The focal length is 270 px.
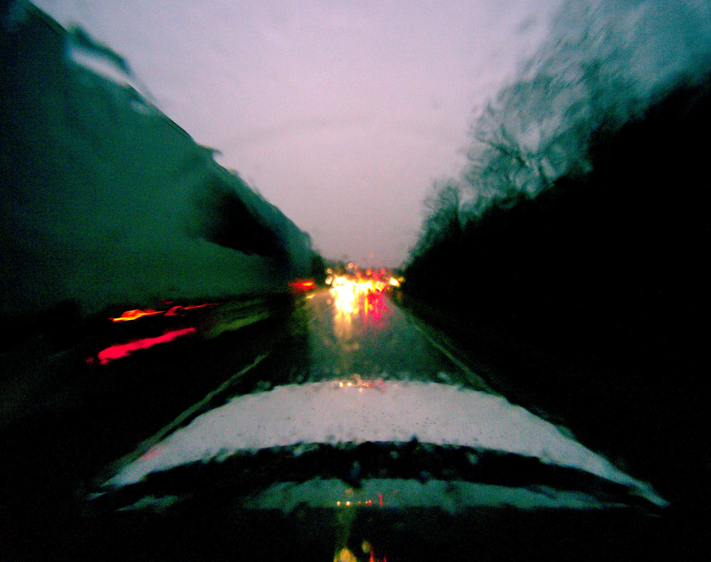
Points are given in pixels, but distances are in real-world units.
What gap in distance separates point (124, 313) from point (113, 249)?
777 millimetres

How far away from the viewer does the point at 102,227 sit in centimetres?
305

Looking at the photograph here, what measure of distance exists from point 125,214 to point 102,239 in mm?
451

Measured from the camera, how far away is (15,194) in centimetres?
229

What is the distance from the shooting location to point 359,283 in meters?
77.7

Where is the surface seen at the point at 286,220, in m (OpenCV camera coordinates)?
(-2.81, -2.23, 10.13)

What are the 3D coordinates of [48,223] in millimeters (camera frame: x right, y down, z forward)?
(-2967, -522, 2530)

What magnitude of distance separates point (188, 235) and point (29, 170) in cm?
216

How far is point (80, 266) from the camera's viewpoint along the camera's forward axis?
9.26 feet

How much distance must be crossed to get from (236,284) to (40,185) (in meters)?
3.81

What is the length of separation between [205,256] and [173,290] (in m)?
1.04

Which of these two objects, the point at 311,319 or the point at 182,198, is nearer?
the point at 182,198

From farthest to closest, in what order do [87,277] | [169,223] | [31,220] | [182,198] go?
[182,198], [169,223], [87,277], [31,220]

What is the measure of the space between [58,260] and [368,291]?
26.5 m

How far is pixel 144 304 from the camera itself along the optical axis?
3.64 m

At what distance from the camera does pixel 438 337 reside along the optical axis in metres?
7.43

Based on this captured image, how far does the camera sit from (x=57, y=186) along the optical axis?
2.60 meters

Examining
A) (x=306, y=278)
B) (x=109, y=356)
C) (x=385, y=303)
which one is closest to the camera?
(x=109, y=356)

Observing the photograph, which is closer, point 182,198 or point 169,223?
point 169,223

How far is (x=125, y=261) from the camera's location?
3.34 metres

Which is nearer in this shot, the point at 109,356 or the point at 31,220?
the point at 31,220

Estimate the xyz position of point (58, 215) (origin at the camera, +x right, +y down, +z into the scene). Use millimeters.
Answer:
(-2973, -624, 2621)

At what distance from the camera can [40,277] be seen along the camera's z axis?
8.09 ft
